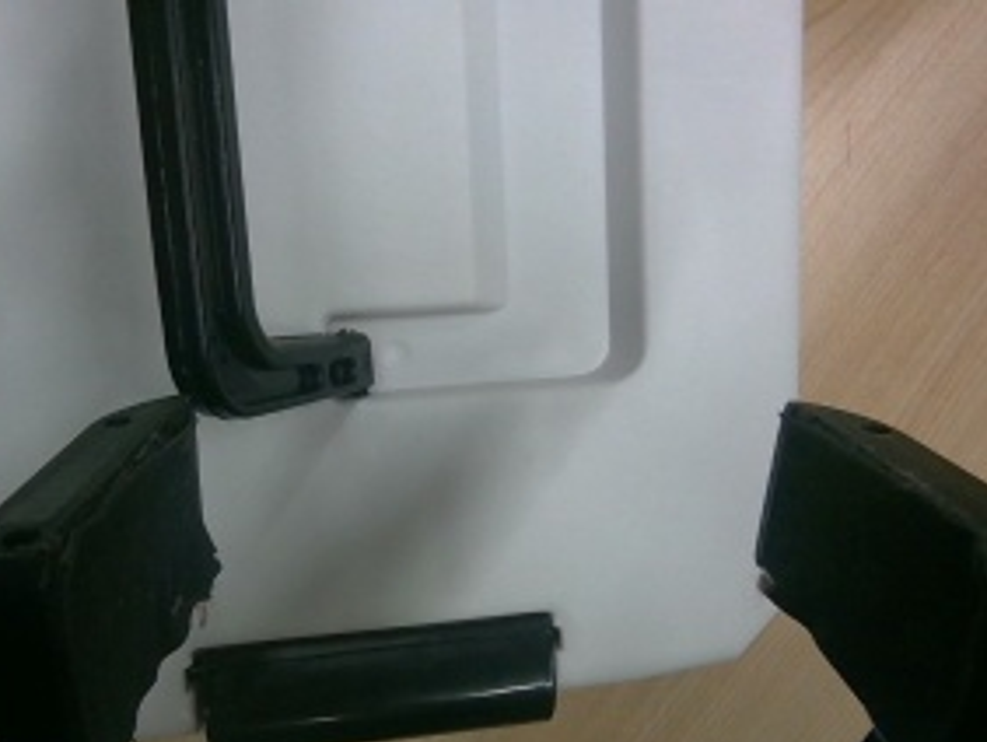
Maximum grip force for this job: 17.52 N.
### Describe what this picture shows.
Two dark gripper fingers reach in over a pale box-like object that has a raised panel, a black handle and a black piece along its edge.

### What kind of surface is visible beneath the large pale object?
A light wood-grain surface

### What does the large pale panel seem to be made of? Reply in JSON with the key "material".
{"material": "plastic"}

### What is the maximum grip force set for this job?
17.52 N

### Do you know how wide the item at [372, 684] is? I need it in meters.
About 0.021 meters

